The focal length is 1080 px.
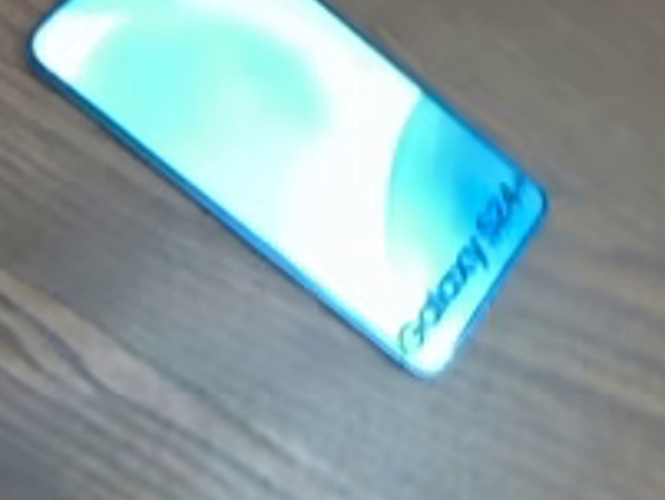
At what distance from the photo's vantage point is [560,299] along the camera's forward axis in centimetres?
36.2

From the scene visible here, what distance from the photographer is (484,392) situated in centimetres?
35.0

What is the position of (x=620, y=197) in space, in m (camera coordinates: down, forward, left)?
(-0.019, 0.375, -0.103)

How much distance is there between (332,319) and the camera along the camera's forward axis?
34.1cm

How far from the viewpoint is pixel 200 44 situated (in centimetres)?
33.8

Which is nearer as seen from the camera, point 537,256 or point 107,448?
point 107,448

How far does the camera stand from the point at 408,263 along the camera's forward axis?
1.121 ft

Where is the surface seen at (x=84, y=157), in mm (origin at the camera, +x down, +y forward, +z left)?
(-28, 331, 72)

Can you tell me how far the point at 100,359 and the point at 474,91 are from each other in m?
0.150

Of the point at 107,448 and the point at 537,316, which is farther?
the point at 537,316

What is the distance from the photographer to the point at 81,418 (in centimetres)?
31.9

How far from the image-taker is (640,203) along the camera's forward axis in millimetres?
377

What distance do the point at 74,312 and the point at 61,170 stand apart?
0.138 ft

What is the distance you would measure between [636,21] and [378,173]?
12.6 cm

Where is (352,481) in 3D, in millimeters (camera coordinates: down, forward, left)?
(69, 334, -7)

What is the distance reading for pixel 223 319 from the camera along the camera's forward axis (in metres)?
0.333

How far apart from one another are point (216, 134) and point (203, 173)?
13 mm

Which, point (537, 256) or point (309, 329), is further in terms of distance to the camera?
point (537, 256)

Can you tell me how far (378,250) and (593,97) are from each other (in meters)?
0.105

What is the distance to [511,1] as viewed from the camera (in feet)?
1.242
